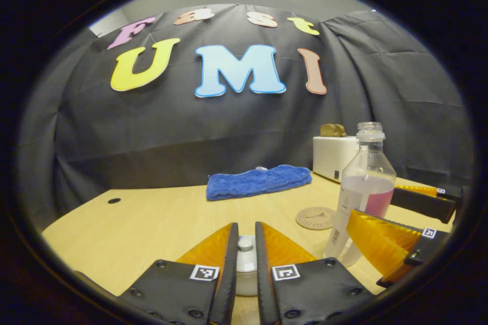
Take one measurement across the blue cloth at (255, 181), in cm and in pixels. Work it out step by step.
Physical span ≈ 34.9 cm
Edge pixels: (206, 188), (310, 174)
Span in pixels = sqrt((310 - 206)^2 + (188 - 174)^2) = 105 px
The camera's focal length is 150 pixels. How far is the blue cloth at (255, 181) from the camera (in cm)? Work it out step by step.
Depth = focal length * physical span / span in pixels = 150 * 34.9 / 105 = 49.9 cm
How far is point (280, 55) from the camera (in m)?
0.58
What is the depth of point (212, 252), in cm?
8.7
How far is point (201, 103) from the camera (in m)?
0.55
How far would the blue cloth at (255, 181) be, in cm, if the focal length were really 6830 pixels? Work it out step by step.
Depth = focal length * physical span / span in pixels = 6830 * 34.9 / 105 = 2270.2 cm
